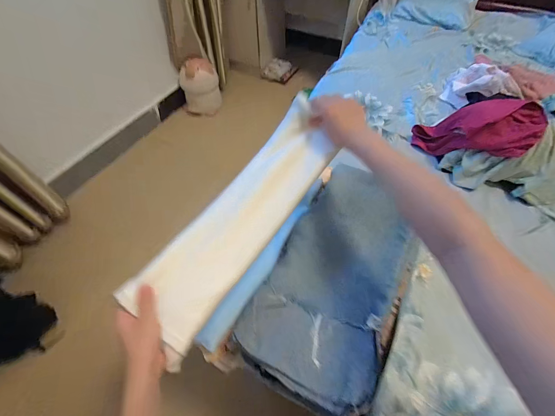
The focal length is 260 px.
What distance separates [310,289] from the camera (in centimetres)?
46.8

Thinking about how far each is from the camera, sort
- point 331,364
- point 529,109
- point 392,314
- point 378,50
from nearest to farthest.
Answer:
point 331,364, point 392,314, point 529,109, point 378,50

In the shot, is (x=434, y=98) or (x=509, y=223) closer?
(x=509, y=223)

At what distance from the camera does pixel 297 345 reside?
40.7cm

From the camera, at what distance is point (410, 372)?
0.488m

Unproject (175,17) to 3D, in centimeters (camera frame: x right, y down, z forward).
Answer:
(-53.7, -100.3, 138.9)

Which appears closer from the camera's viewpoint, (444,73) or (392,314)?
(392,314)

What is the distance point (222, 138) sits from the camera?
55.21 inches

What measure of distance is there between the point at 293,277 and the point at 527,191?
702mm

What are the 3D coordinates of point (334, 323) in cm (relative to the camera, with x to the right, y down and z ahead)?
(9.3, 18.8, 43.0)

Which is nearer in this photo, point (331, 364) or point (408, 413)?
point (331, 364)

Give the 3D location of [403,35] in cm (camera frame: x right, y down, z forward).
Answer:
(60.0, -82.3, 125.8)

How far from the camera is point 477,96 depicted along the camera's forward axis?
2.735ft

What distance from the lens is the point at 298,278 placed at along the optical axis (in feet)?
1.568

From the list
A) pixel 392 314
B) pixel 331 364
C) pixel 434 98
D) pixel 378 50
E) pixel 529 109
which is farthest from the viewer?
pixel 378 50

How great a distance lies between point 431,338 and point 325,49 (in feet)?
6.040

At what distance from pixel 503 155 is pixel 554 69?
80.9 centimetres

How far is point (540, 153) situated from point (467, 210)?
2.038ft

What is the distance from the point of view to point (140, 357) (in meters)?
0.337

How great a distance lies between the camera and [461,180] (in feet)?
2.525

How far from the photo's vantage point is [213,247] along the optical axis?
457mm

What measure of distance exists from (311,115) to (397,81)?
32.32 inches

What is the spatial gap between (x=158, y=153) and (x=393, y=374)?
1.191 m
